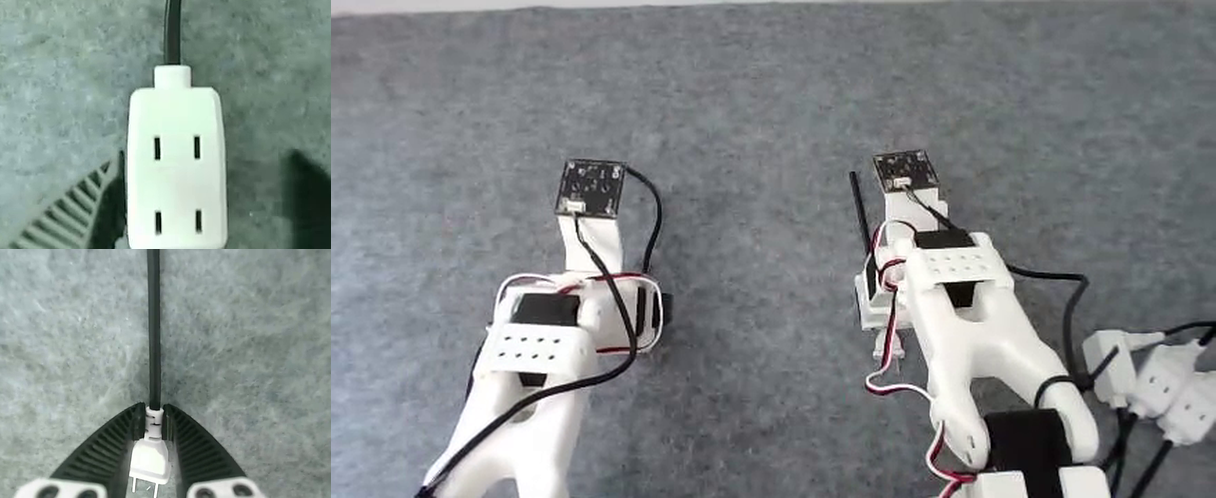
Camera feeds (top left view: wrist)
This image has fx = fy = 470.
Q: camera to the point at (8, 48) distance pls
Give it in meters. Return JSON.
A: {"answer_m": 0.160}
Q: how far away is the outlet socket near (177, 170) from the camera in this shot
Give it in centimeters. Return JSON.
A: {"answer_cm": 14.1}
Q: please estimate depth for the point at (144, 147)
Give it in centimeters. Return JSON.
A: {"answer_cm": 14.1}
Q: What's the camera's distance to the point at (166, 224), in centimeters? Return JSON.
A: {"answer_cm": 14.1}
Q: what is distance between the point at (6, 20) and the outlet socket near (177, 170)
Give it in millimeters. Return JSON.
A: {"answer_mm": 77}
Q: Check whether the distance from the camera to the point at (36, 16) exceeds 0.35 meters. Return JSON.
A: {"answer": false}
